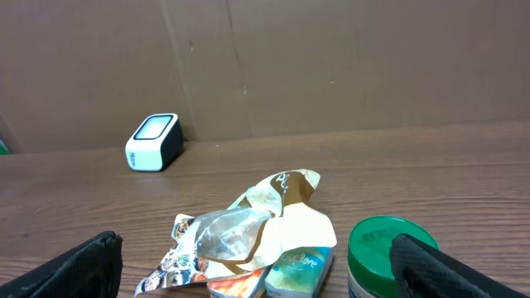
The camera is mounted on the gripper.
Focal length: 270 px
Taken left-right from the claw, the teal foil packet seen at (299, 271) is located 4 cm to the right.
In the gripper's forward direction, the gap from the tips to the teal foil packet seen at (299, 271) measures 12 cm.
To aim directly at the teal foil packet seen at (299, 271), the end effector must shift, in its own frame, down.
